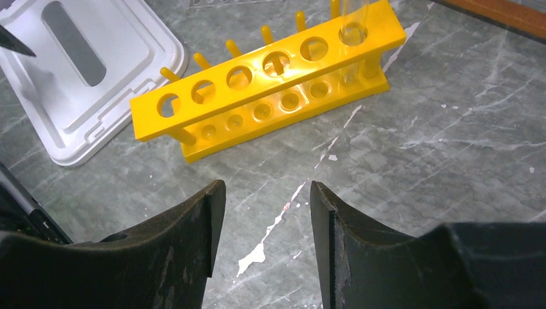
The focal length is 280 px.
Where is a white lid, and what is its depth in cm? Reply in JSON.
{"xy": [76, 84], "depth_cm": 35.5}
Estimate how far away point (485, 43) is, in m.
0.28
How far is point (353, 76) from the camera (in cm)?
27.8
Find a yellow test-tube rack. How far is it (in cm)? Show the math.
Location: (287, 82)
Endpoints: (134, 128), (402, 29)
Apparent size = sqrt((402 - 134)**2 + (128 - 29)**2) = 286 px
Physical size ~ 22.7 cm
Depth = focal length * physical size / apparent size = 280 * 22.7 / 286 = 22.2 cm
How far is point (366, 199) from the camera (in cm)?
27.3
